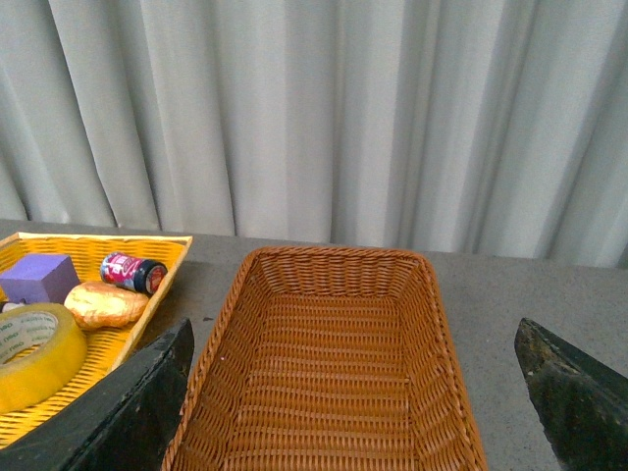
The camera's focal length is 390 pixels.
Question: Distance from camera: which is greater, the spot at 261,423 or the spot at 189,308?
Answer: spot at 189,308

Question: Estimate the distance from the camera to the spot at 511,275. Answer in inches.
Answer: 24

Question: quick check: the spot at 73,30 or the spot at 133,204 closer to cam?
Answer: spot at 73,30

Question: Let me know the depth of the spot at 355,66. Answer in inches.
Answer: 22

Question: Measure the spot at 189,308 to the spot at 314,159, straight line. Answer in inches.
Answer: 11

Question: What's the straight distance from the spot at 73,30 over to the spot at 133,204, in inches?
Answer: 11

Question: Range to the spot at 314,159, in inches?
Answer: 24

